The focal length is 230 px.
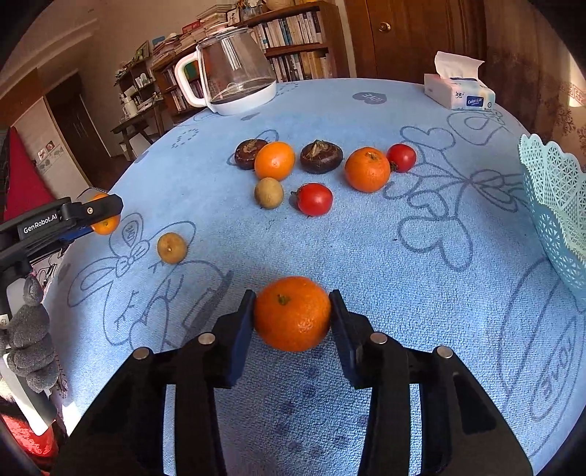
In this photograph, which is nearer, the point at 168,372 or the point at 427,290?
the point at 168,372

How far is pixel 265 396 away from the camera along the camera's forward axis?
100mm

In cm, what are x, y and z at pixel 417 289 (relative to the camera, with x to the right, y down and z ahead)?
(7.9, 3.1, 12.2)

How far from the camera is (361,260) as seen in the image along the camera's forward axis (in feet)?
0.472

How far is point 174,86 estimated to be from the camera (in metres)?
1.452

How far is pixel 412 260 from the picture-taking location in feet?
0.442

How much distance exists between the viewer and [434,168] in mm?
181

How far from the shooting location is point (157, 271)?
0.572 feet

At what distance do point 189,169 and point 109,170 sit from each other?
3.927m

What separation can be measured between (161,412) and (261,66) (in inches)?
20.02

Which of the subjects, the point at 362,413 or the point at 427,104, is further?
the point at 427,104

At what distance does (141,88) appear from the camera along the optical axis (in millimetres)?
1613

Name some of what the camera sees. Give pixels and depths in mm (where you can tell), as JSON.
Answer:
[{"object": "mandarin", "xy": [292, 312], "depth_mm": 96}, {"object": "basket", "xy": [556, 204]}, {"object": "small brown fruit", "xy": [171, 248], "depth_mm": 167}]

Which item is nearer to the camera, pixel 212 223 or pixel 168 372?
pixel 168 372

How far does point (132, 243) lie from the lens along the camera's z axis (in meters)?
0.208

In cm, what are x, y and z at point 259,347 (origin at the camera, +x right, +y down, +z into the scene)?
(-1.8, 6.2, 12.0)

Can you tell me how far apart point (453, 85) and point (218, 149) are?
39.9 centimetres

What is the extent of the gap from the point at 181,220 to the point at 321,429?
0.216 metres
